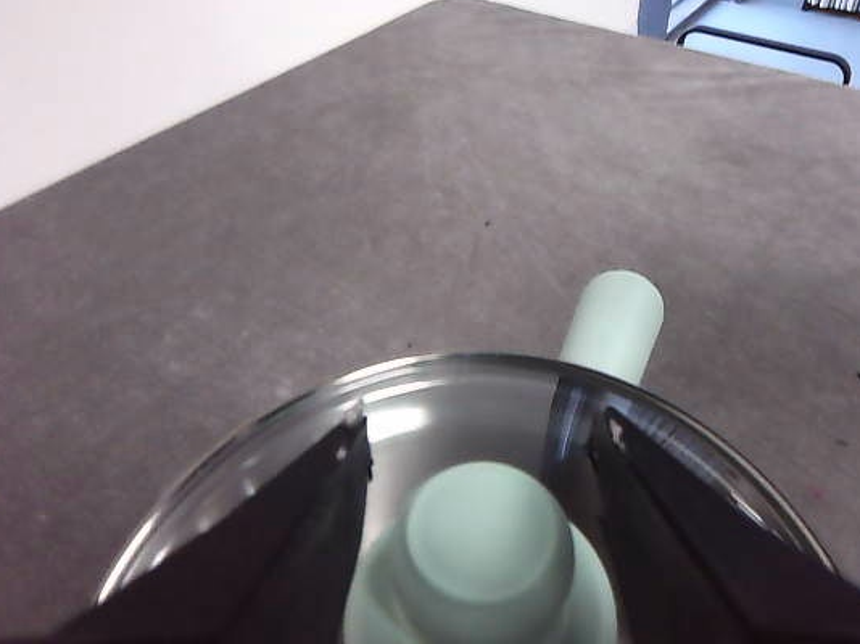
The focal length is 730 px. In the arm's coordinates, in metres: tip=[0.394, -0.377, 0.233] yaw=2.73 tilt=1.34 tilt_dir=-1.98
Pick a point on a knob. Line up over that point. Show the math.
Knob: pixel (487, 548)
Going straight down, the gripper lands at: (490, 471)
Error right in the picture ≈ -0.001 m
Error up in the picture ≈ -0.013 m
Picture right, in the arm's axes = (cos(yaw), sin(yaw)) = (cos(2.73), sin(2.73)) = (-0.916, 0.400)
Picture up, in the arm's axes = (-sin(yaw), cos(yaw)) = (-0.400, -0.916)
Move = error right × picture right + error up × picture up = -0.001 × (-0.916, 0.400) + (-0.013) × (-0.400, -0.916) = (0.006, 0.012) m
Target = tip + move = (0.394, -0.377) + (0.006, 0.012) = (0.400, -0.365) m
Length of the move = √(0.006² + 0.012²) = 0.013 m
Lined up before the move (within 0.02 m)? 0.013 < 0.02, so yes
